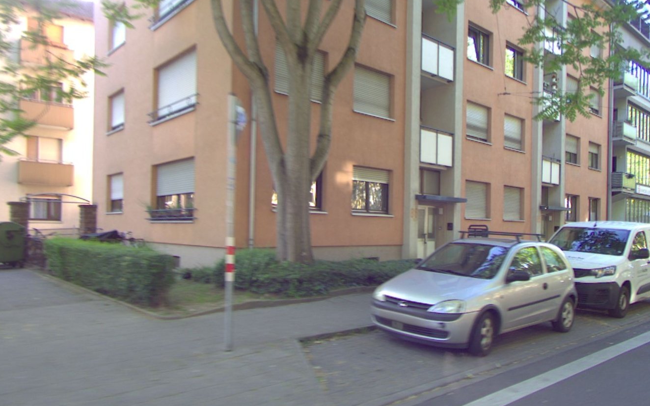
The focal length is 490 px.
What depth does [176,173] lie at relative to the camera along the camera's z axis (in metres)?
14.0

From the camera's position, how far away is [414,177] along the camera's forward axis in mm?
15627

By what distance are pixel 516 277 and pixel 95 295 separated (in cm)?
777

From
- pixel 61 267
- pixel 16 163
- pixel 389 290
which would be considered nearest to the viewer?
pixel 389 290

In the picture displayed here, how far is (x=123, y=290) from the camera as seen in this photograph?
8747 millimetres

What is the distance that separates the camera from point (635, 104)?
102ft

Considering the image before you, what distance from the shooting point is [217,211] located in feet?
39.0

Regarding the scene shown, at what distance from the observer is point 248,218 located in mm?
11780

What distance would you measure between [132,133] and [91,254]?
7.51 metres

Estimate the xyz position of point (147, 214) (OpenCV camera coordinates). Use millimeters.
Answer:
(-5588, 363, 15220)

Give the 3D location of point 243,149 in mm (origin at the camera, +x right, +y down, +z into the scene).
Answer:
(-1946, -1223, 11717)

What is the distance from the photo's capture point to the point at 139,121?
15.9m

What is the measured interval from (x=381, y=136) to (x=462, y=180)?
4.32m

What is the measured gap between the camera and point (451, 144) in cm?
1704

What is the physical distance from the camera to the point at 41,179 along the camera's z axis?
23632mm

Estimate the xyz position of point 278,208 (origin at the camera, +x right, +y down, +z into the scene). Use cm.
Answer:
(-93, 10, 961)

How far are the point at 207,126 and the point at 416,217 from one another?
7109 mm

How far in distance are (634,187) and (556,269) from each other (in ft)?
83.1

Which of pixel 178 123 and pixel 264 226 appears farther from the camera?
pixel 178 123

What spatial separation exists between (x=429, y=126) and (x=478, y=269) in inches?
477

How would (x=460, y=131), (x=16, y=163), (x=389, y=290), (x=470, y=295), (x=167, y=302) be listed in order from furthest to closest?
(x=16, y=163), (x=460, y=131), (x=167, y=302), (x=389, y=290), (x=470, y=295)
